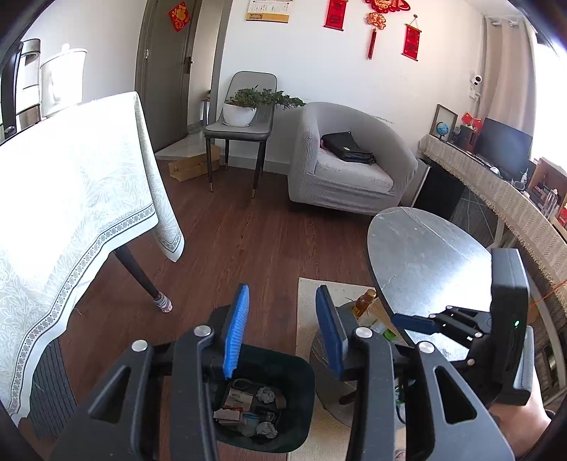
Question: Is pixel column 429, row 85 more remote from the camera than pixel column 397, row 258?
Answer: Yes.

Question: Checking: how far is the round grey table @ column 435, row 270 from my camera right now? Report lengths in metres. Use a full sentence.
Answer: The camera sees the round grey table @ column 435, row 270 at a depth of 0.320 metres.

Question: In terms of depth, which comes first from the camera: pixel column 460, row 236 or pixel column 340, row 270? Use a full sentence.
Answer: Pixel column 460, row 236 and pixel column 340, row 270 differ in depth, and the closer of them is pixel column 460, row 236.

